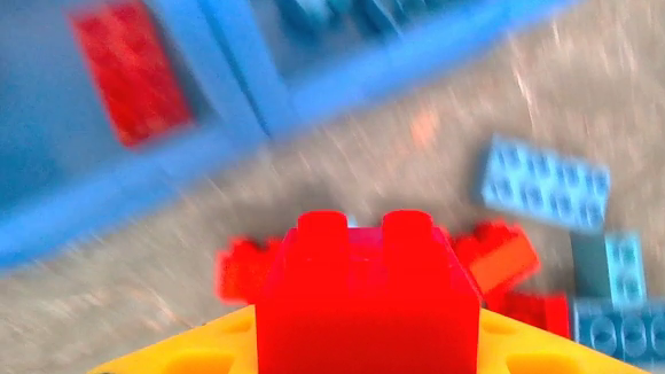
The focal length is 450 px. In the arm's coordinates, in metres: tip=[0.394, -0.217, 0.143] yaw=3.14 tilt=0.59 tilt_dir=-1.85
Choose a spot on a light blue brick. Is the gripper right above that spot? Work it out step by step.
Light blue brick: at (650, 335)
Going straight down, the gripper lands at: (367, 328)
Offset right in the picture ≈ 0.160 m
Offset up in the picture ≈ -0.039 m
Picture right, in the arm's axes = (cos(yaw), sin(yaw)) = (cos(3.14), sin(3.14)) = (-1.000, 0.002)
Picture up, in the arm's axes = (-sin(yaw), cos(yaw)) = (-0.002, -1.000)
Move = offset right * picture right + offset up * picture up = 0.160 * (-1.000, 0.002) + (-0.039) * (-0.002, -1.000) = (-0.160, 0.039) m
New position = tip + move = (0.394, -0.217) + (-0.160, 0.039) = (0.234, -0.178) m
Length of the move = sqrt((-0.160)^2 + 0.039^2) = 0.165 m
Lined up (within 0.02 m)? 0.165 >= 0.02, so no
